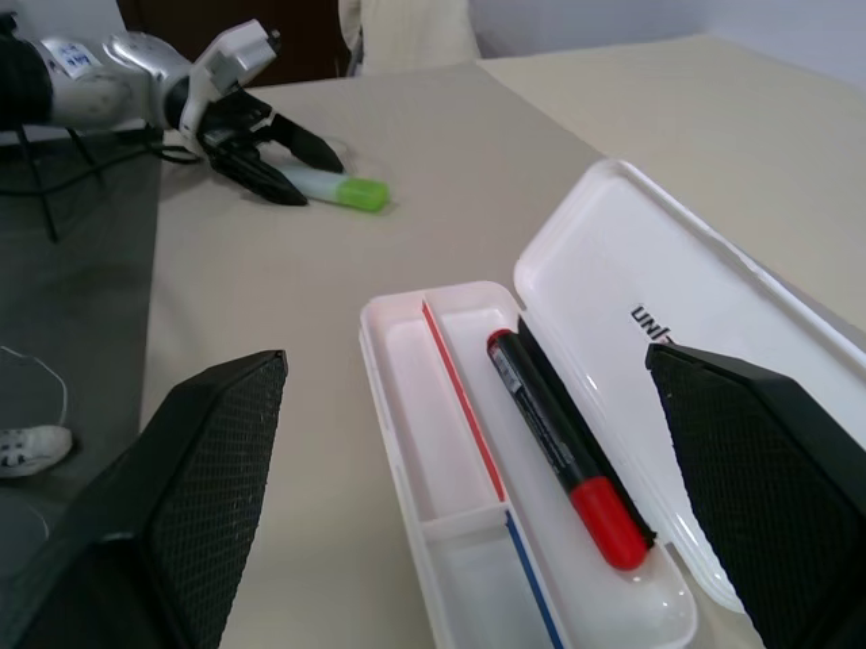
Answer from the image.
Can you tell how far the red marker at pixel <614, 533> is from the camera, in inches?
approx. 8.0 inches
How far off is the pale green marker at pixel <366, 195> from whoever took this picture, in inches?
approx. 16.1 inches
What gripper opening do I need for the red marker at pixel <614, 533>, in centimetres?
approx. 1.6 centimetres
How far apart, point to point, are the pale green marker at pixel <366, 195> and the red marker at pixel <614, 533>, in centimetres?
approx. 29.6 centimetres
